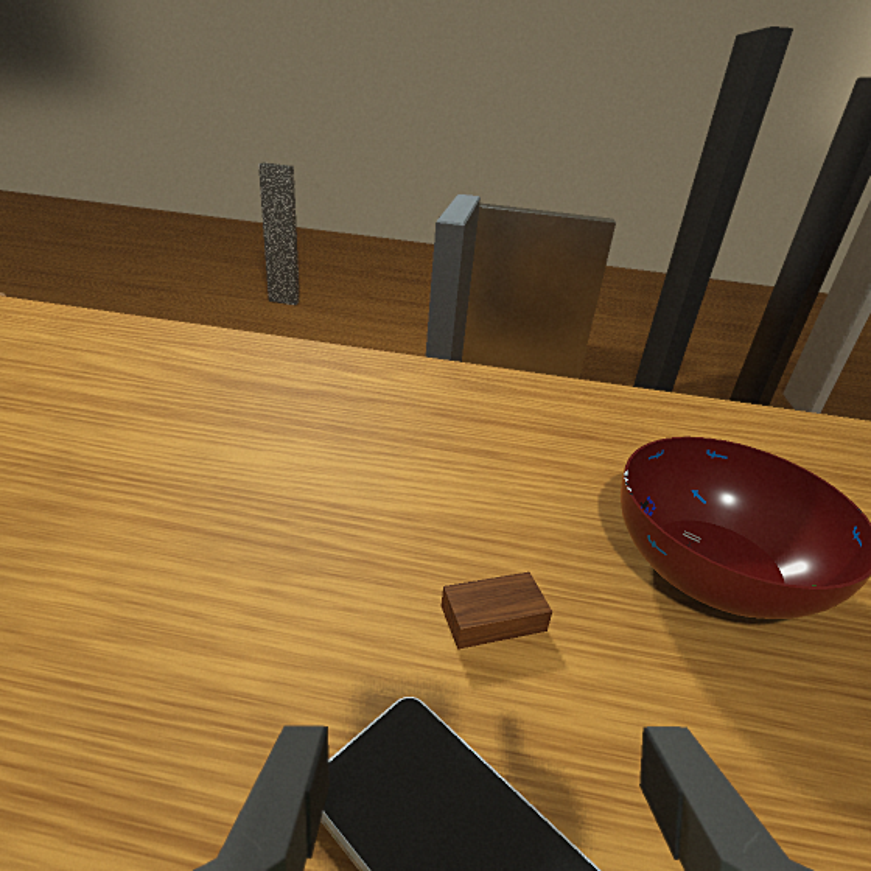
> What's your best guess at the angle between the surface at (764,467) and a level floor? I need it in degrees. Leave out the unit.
83
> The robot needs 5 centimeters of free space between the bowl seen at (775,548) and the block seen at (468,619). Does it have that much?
Yes
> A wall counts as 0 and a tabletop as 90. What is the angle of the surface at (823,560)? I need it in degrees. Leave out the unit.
38
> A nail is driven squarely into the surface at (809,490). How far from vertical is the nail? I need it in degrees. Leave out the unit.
83
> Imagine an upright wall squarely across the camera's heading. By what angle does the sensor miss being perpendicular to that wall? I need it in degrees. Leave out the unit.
58
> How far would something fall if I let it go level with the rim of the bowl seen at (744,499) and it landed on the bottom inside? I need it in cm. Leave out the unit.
6
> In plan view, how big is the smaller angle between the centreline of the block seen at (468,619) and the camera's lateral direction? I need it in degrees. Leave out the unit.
17
